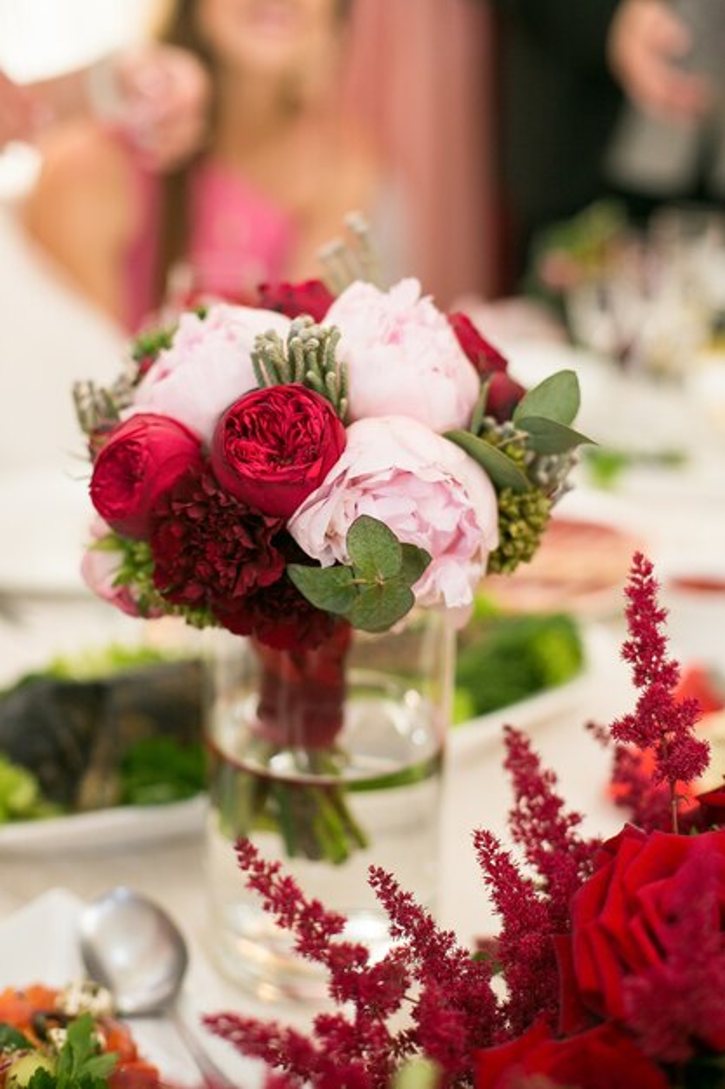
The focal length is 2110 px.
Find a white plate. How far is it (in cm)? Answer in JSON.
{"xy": [541, 700], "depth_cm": 124.1}
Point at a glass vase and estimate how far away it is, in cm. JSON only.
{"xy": [325, 781], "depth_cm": 99.6}
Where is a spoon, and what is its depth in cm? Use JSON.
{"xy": [141, 964], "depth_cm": 98.3}
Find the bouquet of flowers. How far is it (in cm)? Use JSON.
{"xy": [315, 482], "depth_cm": 85.3}
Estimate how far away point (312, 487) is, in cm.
85.4
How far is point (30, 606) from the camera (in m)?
1.421
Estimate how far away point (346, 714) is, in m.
1.007
